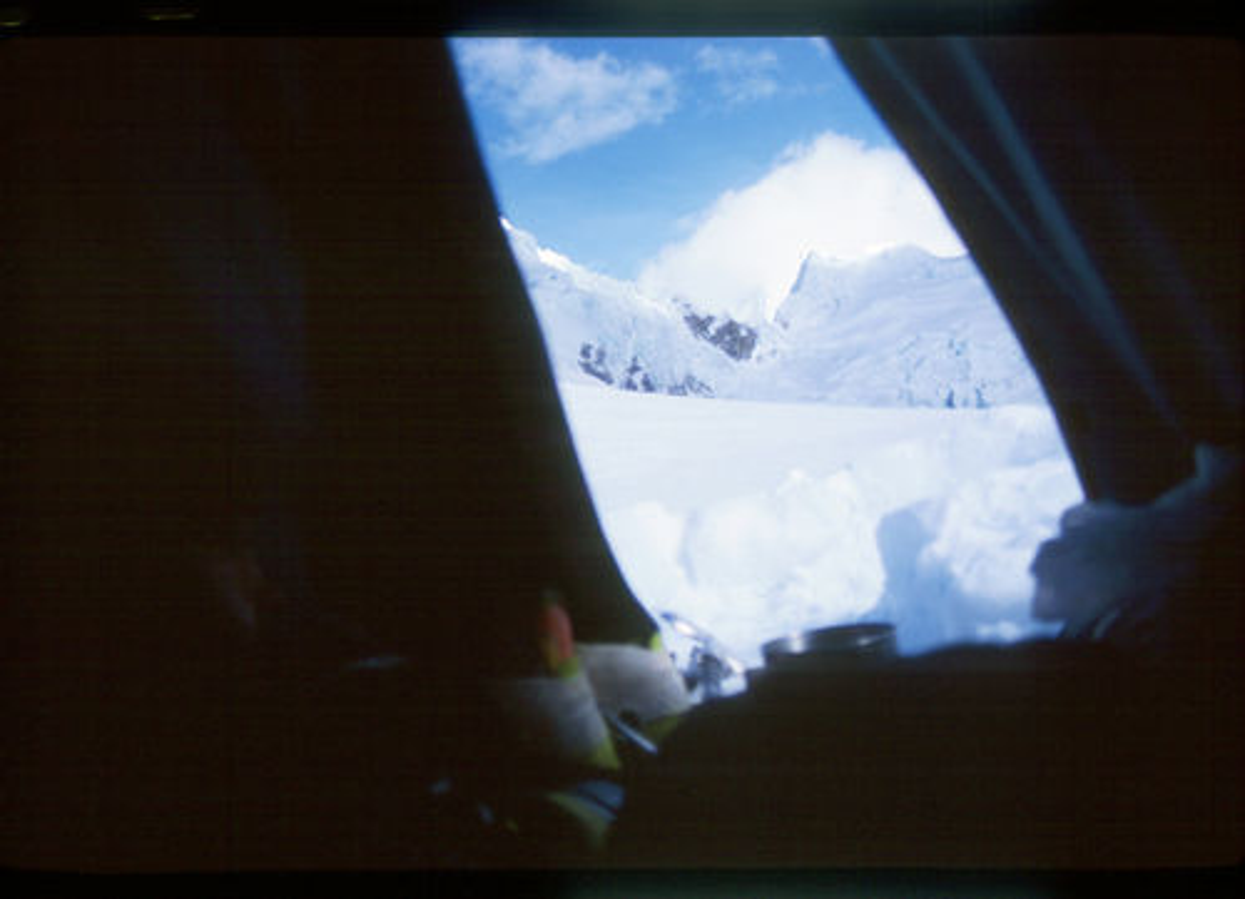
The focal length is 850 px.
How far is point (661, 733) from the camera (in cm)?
115.2
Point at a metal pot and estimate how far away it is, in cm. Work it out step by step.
Position in the image: (830, 648)
Edges: (763, 656), (895, 641)
Size in pixels = √((895 - 763)² + (656 - 641)²) = 133 px
Physical size ≈ 18.0 cm
Depth = focal length · physical size / size in pixels = 850 · 18.0 / 133 = 115.0 cm
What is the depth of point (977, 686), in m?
1.152
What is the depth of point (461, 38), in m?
1.152
